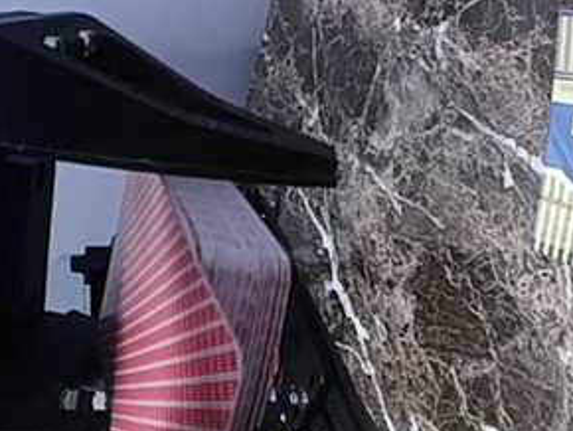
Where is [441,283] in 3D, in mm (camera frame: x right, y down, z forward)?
(78, 35, 335)

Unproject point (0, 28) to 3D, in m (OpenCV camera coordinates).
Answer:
(-0.052, -0.034, 0.113)

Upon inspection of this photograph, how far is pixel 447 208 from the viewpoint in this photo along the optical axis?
0.330 meters

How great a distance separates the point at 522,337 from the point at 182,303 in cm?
21.2

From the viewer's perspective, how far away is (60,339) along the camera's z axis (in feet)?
0.589

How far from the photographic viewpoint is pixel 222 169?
0.129 meters

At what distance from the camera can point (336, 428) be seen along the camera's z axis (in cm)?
42.3

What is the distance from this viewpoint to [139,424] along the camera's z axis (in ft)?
0.422

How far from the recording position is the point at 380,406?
1.248 feet

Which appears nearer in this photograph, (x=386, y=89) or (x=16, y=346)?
(x=16, y=346)

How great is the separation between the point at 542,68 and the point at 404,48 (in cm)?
10.9

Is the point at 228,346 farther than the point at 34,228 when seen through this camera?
No

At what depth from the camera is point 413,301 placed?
1.165 ft

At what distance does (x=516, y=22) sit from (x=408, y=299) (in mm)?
155

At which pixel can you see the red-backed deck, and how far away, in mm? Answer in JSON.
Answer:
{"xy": [192, 400], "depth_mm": 107}

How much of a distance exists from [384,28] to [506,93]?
0.373 feet

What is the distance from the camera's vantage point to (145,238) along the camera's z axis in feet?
0.443

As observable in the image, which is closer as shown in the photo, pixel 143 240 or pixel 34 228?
pixel 143 240
